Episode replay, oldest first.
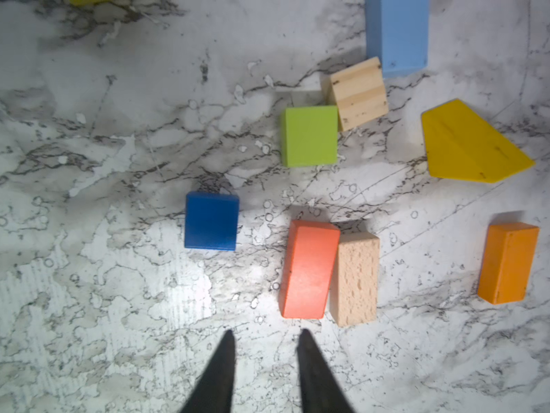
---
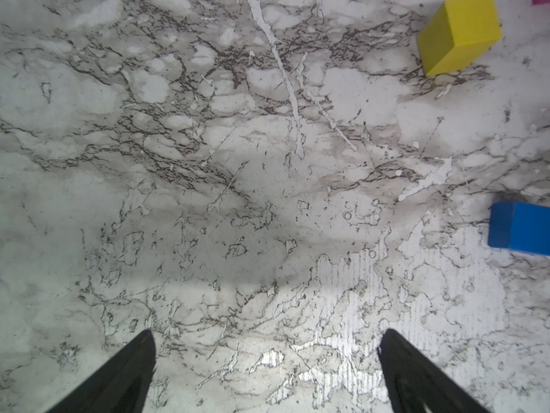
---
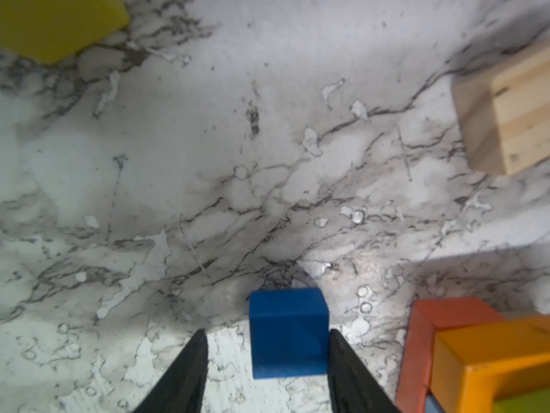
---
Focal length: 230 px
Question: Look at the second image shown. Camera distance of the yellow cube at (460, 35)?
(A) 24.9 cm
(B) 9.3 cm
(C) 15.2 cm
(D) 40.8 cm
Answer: (C) 15.2 cm

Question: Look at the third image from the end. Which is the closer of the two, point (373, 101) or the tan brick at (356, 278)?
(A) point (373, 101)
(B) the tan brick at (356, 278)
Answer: (A) point (373, 101)

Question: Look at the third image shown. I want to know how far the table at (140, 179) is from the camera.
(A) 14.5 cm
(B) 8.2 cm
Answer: (B) 8.2 cm

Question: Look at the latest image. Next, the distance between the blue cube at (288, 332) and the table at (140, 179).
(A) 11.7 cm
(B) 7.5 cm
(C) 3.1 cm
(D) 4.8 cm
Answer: (B) 7.5 cm

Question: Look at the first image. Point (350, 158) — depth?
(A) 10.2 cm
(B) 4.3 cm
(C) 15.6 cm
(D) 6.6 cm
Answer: (C) 15.6 cm

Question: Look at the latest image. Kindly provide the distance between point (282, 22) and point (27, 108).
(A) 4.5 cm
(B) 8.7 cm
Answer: (B) 8.7 cm

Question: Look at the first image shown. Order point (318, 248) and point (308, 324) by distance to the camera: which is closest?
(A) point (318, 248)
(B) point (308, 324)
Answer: (A) point (318, 248)

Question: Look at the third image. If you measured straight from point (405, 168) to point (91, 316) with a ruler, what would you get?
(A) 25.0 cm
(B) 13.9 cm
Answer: (B) 13.9 cm

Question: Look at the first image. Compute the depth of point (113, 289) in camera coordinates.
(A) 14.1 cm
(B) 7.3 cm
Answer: (A) 14.1 cm

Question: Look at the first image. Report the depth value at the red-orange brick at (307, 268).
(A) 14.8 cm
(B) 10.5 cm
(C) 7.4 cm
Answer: (A) 14.8 cm

